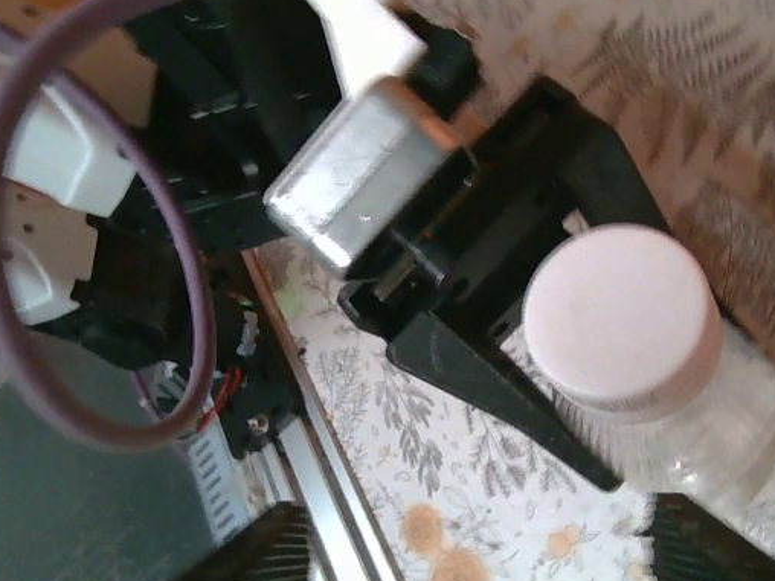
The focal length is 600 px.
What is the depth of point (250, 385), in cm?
44.7
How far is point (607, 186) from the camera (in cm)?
17.3
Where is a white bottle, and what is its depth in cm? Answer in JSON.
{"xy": [664, 386], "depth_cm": 11.6}
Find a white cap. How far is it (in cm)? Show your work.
Location: (623, 325)
Edges: (584, 234), (660, 417)
Span in the image = √((660 - 584)² + (417 - 234)²) = 198 px
Physical span ≈ 4.2 cm
Depth = focal length · physical span / span in the image = 600 · 4.2 / 198 = 12.7 cm
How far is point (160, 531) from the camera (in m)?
0.464
